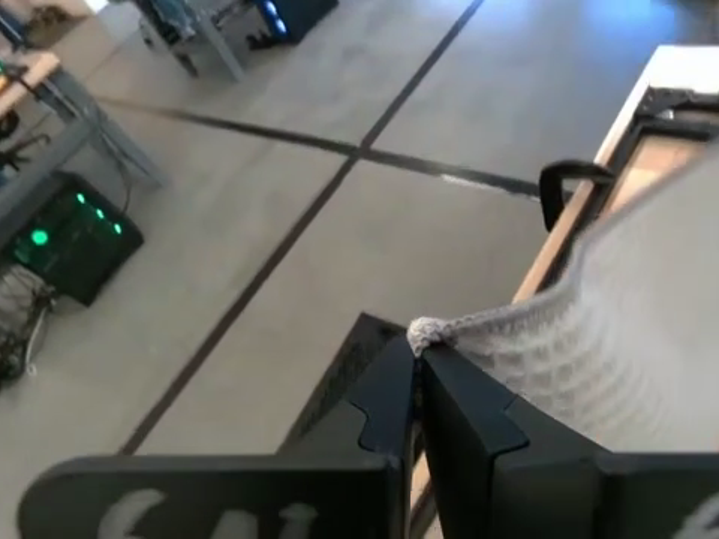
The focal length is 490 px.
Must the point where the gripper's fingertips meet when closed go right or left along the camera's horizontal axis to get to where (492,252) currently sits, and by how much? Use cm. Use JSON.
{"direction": "right", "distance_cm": 45.3}

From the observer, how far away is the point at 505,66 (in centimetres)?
225.6

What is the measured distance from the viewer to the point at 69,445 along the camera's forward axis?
6.483 ft

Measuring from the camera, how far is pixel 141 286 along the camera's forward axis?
238.5cm

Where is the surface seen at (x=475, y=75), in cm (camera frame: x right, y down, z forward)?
(55.5, -92.4, 230.5)

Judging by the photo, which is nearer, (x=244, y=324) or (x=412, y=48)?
(x=244, y=324)

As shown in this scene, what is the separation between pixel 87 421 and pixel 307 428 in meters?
1.528

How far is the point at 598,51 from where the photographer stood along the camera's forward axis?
207.2 cm

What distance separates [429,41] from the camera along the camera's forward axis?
264.1 centimetres

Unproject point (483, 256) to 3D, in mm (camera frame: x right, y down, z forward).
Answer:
(435, -44, 1700)

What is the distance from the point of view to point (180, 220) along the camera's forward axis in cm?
257.4

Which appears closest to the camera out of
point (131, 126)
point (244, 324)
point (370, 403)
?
point (370, 403)

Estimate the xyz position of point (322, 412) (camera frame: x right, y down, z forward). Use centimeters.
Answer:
(-7.0, 27.6, 93.4)

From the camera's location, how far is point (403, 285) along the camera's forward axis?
1.764 m

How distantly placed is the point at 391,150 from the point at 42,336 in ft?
6.539

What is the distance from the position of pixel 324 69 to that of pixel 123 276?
5.349 ft

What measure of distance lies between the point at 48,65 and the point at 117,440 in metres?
1.705

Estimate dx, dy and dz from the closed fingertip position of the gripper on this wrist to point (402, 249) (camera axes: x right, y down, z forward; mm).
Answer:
(153, -97, 1755)

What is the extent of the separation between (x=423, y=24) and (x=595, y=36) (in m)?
1.001

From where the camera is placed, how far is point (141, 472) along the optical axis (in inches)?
1.37

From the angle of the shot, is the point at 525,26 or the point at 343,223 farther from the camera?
the point at 525,26

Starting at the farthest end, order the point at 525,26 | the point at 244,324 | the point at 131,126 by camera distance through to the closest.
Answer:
the point at 131,126
the point at 525,26
the point at 244,324

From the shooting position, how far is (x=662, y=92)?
2.244ft

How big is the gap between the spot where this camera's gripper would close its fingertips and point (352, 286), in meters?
1.746

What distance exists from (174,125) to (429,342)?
3.535m

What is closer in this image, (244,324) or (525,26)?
(244,324)

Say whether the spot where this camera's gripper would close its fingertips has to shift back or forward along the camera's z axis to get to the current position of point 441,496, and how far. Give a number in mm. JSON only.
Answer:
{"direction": "back", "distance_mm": 26}
